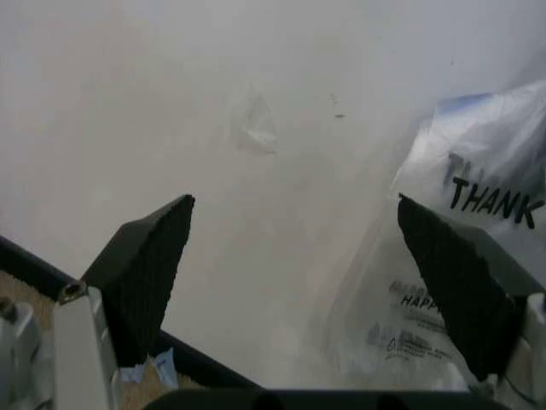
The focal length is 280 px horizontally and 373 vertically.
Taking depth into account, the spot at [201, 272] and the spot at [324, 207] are 22.1 cm apart.
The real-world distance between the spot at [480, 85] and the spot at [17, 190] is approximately 71.3 cm.
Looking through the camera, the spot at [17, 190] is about 46.2 cm away.
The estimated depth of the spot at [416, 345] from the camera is 42.8 cm.
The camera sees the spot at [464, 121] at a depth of 34.2 cm.
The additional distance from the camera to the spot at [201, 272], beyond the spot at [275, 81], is 9.0 cm.
